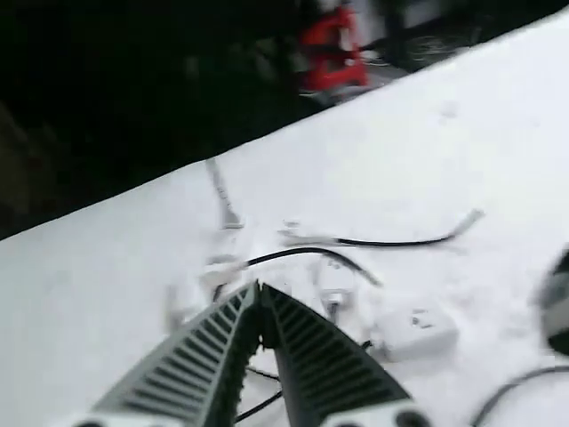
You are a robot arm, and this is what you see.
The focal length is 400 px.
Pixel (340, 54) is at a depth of 220.1 cm.
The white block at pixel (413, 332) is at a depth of 26.2 cm.
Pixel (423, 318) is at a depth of 26.7 cm.
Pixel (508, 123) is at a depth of 43.5 cm.
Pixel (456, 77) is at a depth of 53.3 cm.
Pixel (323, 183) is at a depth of 42.9 cm.
